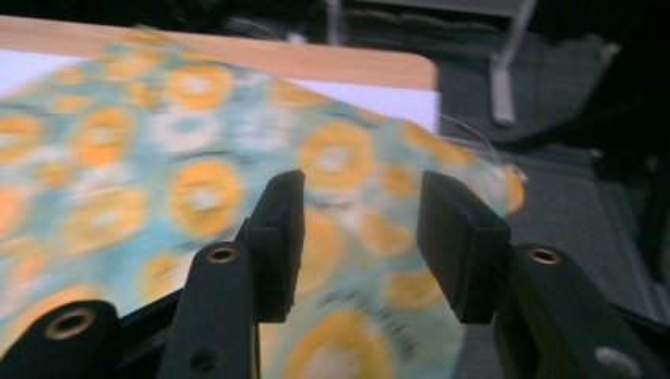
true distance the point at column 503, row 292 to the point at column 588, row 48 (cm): 188.8
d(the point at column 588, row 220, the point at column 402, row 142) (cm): 101.2
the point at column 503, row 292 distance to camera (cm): 7.0
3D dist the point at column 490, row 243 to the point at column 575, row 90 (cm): 157.4
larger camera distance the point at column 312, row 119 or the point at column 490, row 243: point at column 312, row 119
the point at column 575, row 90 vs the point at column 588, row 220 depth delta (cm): 35.1
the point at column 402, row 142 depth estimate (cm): 20.9
